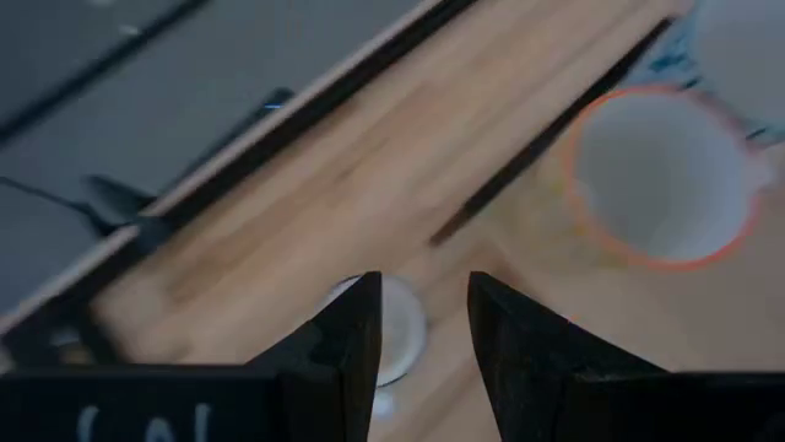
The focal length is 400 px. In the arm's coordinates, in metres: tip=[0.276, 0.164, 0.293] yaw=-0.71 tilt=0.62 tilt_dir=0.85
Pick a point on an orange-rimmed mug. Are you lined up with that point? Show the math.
Orange-rimmed mug: at (664, 172)
Spot straight below the gripper: (407, 319)
Error right in the picture ≈ 0.112 m
Error up in the picture ≈ 0.060 m
Picture right, in the arm's axes = (cos(yaw), sin(yaw)) = (cos(-0.71), sin(-0.71)) = (0.758, -0.652)
Picture up, in the arm's axes = (-sin(yaw), cos(yaw)) = (0.652, 0.758)
Move = error right * picture right + error up * picture up = 0.112 * (0.758, -0.652) + 0.060 * (0.652, 0.758) = (0.124, -0.028) m
New position = tip + move = (0.276, 0.164) + (0.124, -0.028) = (0.400, 0.136) m
Distance to move = sqrt(0.124^2 + (-0.028)^2) = 0.127 m
Lined up (within 0.02 m)? 0.127 >= 0.02, so no
